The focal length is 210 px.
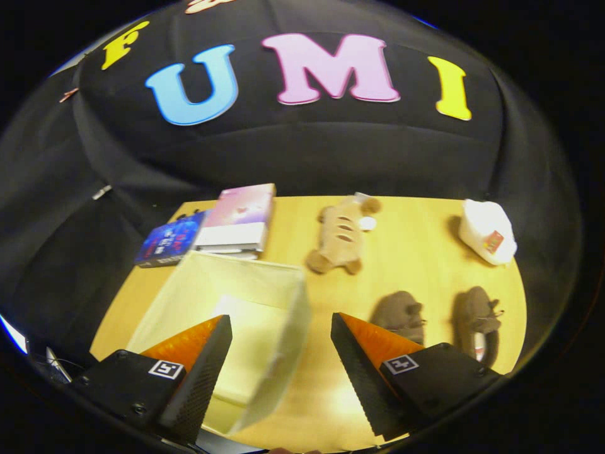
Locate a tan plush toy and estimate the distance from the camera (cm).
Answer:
(343,234), 42.6 cm

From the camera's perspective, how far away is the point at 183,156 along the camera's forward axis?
65.0 centimetres

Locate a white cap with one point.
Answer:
(486, 232)

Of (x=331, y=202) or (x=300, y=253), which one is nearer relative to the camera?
(x=300, y=253)

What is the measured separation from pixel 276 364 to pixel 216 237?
341mm

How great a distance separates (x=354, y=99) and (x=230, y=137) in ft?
1.34

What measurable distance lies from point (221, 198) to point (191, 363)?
55.7cm

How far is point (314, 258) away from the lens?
41.5cm

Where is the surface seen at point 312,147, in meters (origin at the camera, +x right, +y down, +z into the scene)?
(0.037, -0.284, 0.601)

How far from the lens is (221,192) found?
30.14 inches

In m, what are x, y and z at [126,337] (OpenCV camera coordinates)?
(-0.438, 0.322, 0.302)

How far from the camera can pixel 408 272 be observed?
0.40 m

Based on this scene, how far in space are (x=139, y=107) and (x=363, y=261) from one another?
95.0 centimetres

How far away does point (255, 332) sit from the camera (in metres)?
0.32

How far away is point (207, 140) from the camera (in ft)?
1.96

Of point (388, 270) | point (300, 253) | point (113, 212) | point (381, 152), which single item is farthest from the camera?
point (113, 212)

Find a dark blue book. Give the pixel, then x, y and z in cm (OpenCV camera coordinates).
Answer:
(171, 240), at (-37.1, 4.1, 50.2)

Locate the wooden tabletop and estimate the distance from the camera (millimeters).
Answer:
[415,252], 436 millimeters

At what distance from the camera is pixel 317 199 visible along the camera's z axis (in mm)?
675

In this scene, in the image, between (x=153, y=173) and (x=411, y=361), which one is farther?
(x=153, y=173)

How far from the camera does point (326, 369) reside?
0.26 meters

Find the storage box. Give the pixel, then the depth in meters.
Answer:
(226, 296), 0.382 meters
